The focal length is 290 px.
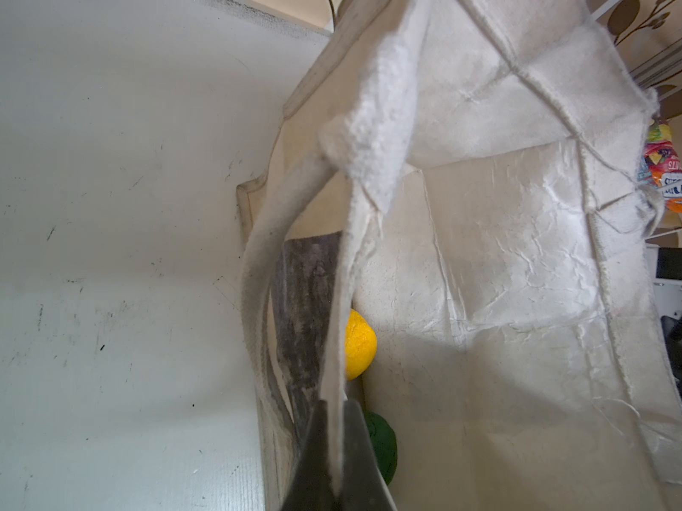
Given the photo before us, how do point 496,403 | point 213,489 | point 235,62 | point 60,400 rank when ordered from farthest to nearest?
point 235,62 → point 496,403 → point 213,489 → point 60,400

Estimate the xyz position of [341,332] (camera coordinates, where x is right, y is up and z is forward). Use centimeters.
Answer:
(0.0, -2.1, 8.1)

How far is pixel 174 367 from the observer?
0.26 m

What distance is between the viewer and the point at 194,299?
288 millimetres

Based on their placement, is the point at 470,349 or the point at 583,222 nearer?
the point at 583,222

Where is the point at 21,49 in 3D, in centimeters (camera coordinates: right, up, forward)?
(-32.3, 19.6, 28.5)

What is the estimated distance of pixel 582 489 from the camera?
0.22 m

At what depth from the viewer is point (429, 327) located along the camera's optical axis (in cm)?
32.9

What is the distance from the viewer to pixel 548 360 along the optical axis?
0.850 feet

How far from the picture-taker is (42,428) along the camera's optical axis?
21.5 cm

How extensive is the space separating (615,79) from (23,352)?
1.396 ft

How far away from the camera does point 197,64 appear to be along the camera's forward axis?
36.9cm

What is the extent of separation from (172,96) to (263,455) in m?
0.39

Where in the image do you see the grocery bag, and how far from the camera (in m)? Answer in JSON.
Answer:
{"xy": [506, 265], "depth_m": 0.258}

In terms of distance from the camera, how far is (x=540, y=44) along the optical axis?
0.407ft

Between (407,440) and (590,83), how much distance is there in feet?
1.02

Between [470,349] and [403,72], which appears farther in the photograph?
[470,349]

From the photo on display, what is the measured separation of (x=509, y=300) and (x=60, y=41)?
0.53 m
